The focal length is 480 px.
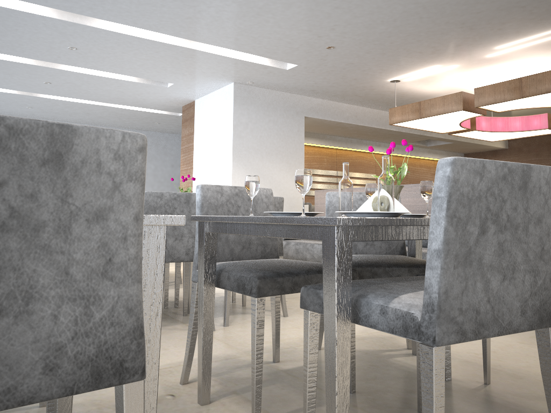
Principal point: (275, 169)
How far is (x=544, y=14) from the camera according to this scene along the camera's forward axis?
14.3 ft

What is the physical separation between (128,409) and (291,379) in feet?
4.16

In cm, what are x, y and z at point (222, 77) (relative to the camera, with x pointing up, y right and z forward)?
(124, -72, 642)

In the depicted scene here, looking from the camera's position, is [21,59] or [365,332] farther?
[21,59]

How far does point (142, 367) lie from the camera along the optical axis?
731mm

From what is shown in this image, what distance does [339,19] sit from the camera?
177 inches

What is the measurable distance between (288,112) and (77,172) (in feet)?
21.6

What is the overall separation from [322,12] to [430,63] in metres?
2.01

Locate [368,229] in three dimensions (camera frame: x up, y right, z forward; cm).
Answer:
(-15, 23, 116)

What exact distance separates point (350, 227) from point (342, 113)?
6.83 metres

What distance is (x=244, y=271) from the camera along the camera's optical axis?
158cm

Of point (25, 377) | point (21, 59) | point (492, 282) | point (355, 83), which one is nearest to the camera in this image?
point (25, 377)

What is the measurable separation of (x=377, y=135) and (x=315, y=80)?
287cm

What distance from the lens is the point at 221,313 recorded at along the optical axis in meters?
3.11

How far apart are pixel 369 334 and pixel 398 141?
24.4 ft

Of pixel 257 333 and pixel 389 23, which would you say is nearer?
pixel 257 333

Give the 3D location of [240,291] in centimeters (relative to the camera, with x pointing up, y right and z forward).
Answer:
(-40, -11, 155)

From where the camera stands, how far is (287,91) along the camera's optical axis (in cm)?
710

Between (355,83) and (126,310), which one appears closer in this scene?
(126,310)

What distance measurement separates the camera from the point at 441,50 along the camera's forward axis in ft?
17.4

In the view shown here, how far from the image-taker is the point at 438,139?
9361 millimetres

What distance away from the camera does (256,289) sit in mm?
1475

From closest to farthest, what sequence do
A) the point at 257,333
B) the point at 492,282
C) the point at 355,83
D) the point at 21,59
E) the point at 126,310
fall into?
1. the point at 126,310
2. the point at 492,282
3. the point at 257,333
4. the point at 21,59
5. the point at 355,83
